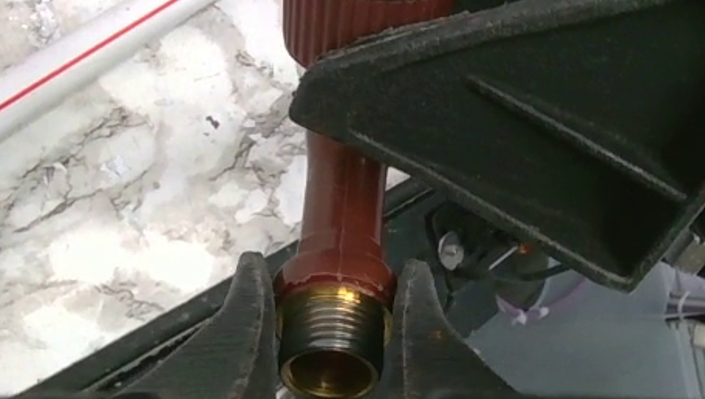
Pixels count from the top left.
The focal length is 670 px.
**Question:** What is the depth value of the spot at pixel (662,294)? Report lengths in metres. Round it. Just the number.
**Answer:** 0.80

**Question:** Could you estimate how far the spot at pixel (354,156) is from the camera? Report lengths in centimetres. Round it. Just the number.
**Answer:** 15

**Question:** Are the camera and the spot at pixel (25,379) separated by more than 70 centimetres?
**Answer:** No

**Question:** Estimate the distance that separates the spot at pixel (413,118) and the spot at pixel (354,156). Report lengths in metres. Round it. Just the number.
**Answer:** 0.02

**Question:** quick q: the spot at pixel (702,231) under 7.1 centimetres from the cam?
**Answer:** No

